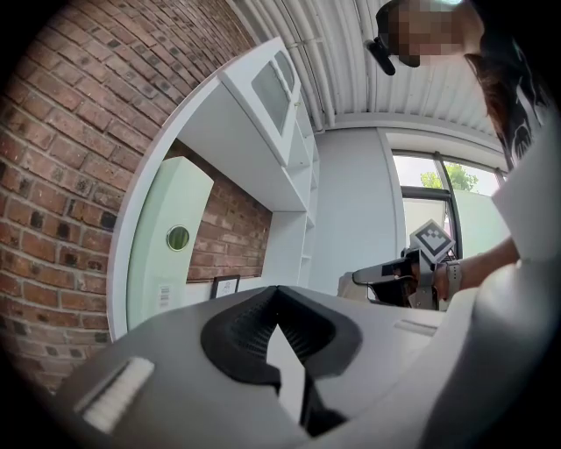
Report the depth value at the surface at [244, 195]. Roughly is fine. ~710 millimeters.
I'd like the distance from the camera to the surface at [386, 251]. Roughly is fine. ~1001 millimeters.
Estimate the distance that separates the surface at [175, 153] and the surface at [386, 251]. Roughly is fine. ~1560 millimeters.
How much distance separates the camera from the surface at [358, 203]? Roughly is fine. ~1216 millimeters.
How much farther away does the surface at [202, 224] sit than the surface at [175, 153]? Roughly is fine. ~137 millimeters.
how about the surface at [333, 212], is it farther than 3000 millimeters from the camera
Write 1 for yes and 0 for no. 0
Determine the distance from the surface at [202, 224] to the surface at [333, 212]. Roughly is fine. ~1178 millimeters.
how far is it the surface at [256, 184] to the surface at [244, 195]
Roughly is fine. ~186 millimeters.
